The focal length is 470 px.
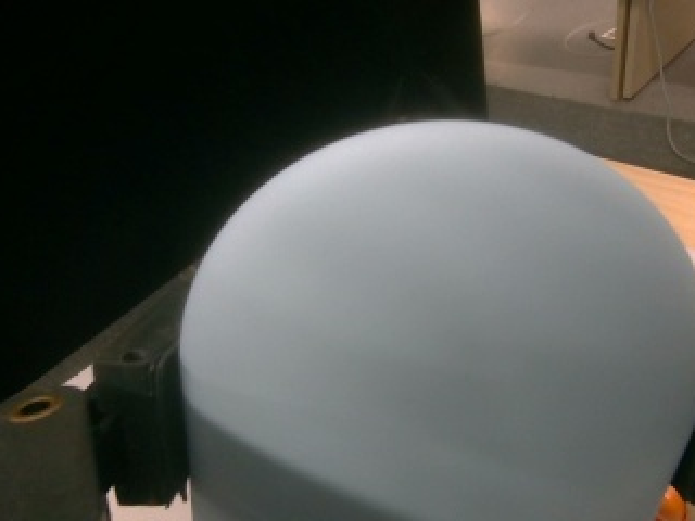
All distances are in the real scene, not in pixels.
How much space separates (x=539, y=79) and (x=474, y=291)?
2033 mm

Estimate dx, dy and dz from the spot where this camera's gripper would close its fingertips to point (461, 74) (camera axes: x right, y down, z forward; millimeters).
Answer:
(315, -540, 1228)

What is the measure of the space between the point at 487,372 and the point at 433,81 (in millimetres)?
1423

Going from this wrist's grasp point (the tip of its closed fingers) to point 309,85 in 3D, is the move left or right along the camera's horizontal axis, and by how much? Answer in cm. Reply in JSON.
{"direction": "left", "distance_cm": 11.0}

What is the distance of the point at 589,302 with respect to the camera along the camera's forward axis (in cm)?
6.3

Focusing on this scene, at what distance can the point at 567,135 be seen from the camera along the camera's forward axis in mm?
1586

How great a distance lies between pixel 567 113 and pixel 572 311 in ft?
5.979

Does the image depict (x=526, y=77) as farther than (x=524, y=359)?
Yes

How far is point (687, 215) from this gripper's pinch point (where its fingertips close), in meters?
0.347

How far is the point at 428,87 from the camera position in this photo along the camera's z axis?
54.28 inches

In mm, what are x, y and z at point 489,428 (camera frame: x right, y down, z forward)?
(20, 23, 64)

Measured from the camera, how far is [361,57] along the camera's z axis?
126.5cm

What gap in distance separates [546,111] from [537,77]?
23.6 centimetres

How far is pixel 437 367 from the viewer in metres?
0.064

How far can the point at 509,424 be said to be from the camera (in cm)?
6.4

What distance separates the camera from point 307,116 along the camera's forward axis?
4.053ft

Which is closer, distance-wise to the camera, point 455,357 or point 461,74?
point 455,357

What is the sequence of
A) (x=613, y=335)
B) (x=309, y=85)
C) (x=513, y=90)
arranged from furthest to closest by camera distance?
(x=513, y=90) → (x=309, y=85) → (x=613, y=335)

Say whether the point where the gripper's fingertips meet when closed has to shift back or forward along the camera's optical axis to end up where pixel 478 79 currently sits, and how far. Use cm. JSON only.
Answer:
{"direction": "forward", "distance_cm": 123.8}

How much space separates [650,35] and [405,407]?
184.0 centimetres

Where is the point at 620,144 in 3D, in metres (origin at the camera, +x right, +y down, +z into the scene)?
(0.883, -0.376, 1.482)

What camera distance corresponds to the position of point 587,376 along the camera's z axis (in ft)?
0.208

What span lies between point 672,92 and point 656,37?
18.2cm

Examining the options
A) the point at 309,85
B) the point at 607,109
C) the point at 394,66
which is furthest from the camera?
the point at 607,109

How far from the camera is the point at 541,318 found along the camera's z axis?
0.063 meters

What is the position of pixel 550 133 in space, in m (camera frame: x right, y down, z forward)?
(0.714, -0.447, 1.624)

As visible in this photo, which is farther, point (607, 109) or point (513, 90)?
point (513, 90)
